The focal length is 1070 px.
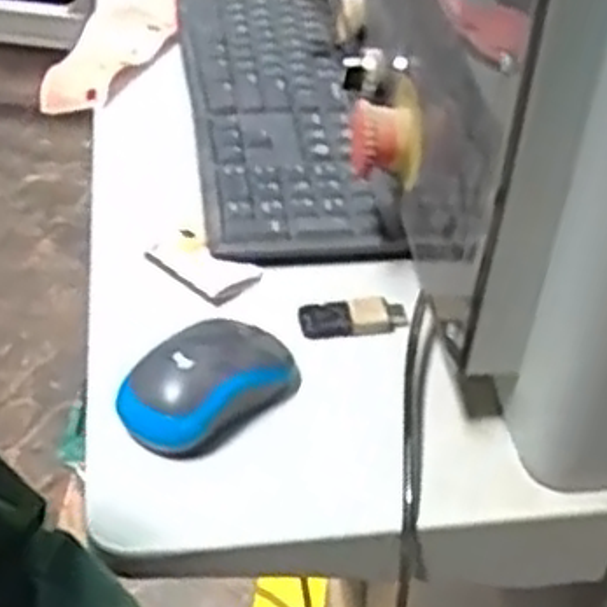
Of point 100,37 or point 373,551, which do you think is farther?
point 100,37

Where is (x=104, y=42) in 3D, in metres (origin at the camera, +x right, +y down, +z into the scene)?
(-0.147, -0.193, 0.804)

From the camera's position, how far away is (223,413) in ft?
1.758

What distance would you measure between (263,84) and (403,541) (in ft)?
1.205

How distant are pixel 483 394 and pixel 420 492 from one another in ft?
0.246

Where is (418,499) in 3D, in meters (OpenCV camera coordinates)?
(0.054, 0.091, 0.498)

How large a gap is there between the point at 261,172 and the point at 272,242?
0.060 m

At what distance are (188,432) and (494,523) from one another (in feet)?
0.498

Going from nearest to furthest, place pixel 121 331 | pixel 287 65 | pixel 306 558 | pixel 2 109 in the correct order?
pixel 306 558, pixel 121 331, pixel 287 65, pixel 2 109

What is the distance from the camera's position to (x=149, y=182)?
68.5 cm

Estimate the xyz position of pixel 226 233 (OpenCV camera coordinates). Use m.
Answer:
(-0.045, -0.041, 0.634)

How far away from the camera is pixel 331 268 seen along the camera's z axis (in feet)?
2.045

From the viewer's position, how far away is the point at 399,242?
63.0 centimetres

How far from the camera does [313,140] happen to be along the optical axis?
702 mm

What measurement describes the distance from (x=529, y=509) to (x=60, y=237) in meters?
1.679

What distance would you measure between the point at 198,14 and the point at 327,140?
19.5 centimetres

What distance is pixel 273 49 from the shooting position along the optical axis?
78.4cm

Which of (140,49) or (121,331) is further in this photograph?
(140,49)

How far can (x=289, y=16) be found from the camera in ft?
2.656

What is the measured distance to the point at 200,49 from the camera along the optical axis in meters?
0.790

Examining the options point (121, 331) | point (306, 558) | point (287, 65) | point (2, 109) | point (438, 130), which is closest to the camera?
point (306, 558)

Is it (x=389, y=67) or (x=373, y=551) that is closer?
(x=373, y=551)

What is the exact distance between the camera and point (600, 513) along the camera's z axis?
0.512 m
